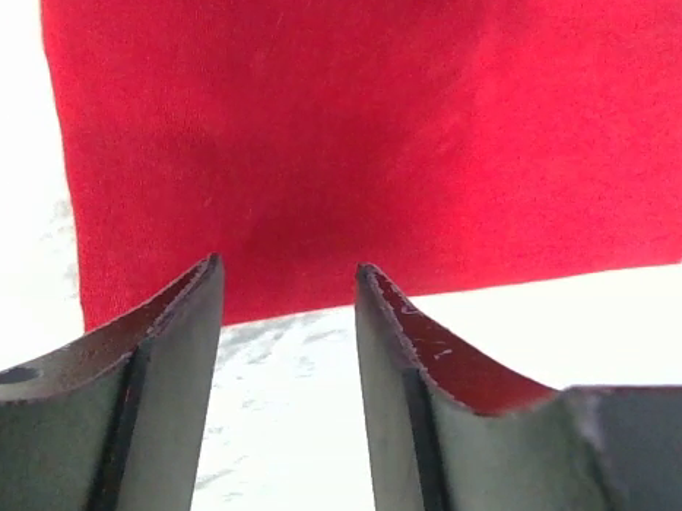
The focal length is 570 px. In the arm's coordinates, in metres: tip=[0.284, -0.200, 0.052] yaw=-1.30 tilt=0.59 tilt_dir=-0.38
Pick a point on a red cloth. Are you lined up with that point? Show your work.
Red cloth: at (440, 67)
Going straight down, the gripper lands at: (245, 213)
Gap right in the image ≈ 0.065 m
Gap up in the image ≈ 0.044 m
Image right, in the arm's axes = (cos(yaw), sin(yaw)) = (cos(-1.30), sin(-1.30)) = (0.267, -0.964)
Image up, in the arm's axes = (-sin(yaw), cos(yaw)) = (0.964, 0.267)
Move = gap right × image right + gap up × image up = 0.065 × (0.267, -0.964) + 0.044 × (0.964, 0.267) = (0.060, -0.051) m
Goal = tip + move = (0.284, -0.200) + (0.060, -0.051) = (0.344, -0.251) m
Distance to move = √(0.060² + (-0.051)²) = 0.079 m
Lined up (within 0.02 m)? 0.079 ≥ 0.02, so no
